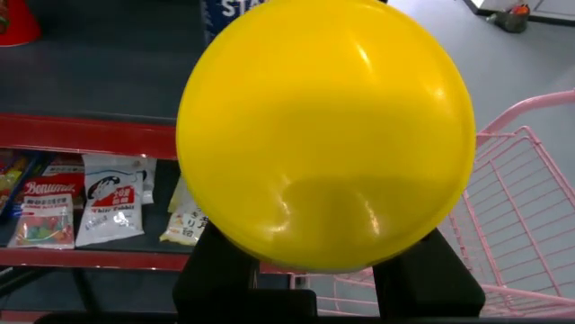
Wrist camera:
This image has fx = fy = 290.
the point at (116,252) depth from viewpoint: 25.7 inches
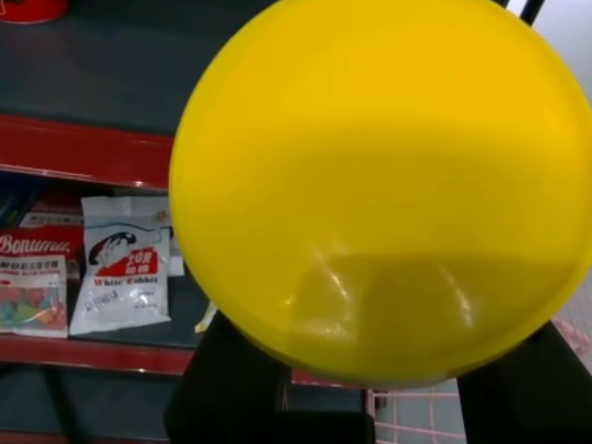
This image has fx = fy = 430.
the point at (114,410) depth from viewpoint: 38.3 inches
